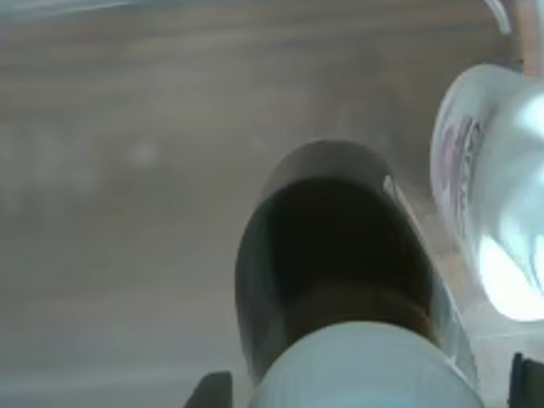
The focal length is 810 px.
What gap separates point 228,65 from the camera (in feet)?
1.00

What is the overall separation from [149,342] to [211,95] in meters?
0.10

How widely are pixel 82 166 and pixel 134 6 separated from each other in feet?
0.22

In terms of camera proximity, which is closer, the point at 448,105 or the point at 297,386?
the point at 297,386

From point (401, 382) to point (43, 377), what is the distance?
0.948 ft

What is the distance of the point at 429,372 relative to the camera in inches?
3.30

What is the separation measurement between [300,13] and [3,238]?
15.0cm

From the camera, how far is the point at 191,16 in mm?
302

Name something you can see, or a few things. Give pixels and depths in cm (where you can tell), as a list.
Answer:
- glossy dark bottle [340,275]
- white bottle [540,199]: 19.0 cm

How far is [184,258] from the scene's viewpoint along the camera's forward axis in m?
0.33

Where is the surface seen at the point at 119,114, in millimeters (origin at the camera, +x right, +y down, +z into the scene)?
(-59, -35, 314)

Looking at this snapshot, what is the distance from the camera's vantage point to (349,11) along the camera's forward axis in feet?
0.96

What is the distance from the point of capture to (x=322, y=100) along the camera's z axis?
0.995 feet

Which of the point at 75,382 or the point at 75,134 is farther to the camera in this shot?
the point at 75,382

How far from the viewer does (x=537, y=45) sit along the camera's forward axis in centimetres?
28.9

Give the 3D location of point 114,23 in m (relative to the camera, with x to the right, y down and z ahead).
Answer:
(-0.060, -0.070, 0.306)

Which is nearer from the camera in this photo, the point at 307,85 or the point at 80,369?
the point at 307,85

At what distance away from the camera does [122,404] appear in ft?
1.13
